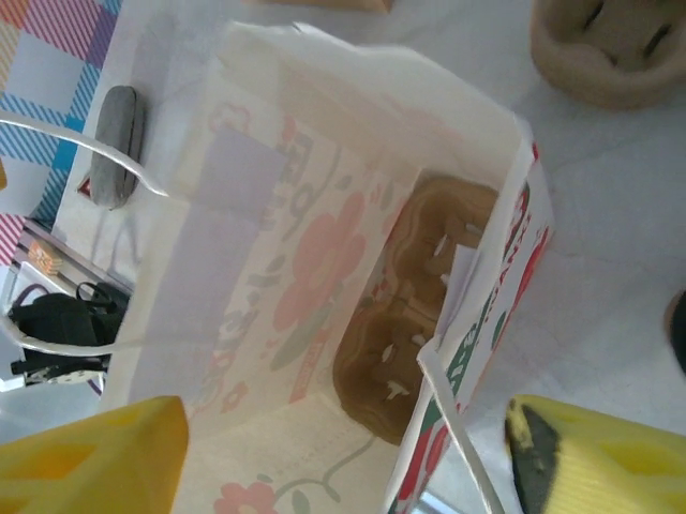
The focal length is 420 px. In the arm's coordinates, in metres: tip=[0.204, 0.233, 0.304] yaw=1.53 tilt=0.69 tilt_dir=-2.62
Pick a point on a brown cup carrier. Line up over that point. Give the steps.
Brown cup carrier: pixel (424, 310)
Going straight down, the gripper lands at: (484, 332)
Gap right in the picture ≈ -0.042 m
Gap up in the picture ≈ 0.020 m
Picture right, in the arm's axes = (cos(yaw), sin(yaw)) = (cos(1.53), sin(1.53)) = (0.041, 0.999)
Picture up, in the arm's axes = (-sin(yaw), cos(yaw)) = (-0.999, 0.041)
Move = gap right × picture right + gap up × picture up = -0.042 × (0.041, 0.999) + 0.020 × (-0.999, 0.041) = (-0.022, -0.041) m
Target = tip + move = (0.204, 0.233) + (-0.022, -0.041) = (0.182, 0.192) m
Length of the move = √((-0.022)² + (-0.041)²) = 0.047 m
Already lined up (within 0.02 m)? 0.047 ≥ 0.02, so no
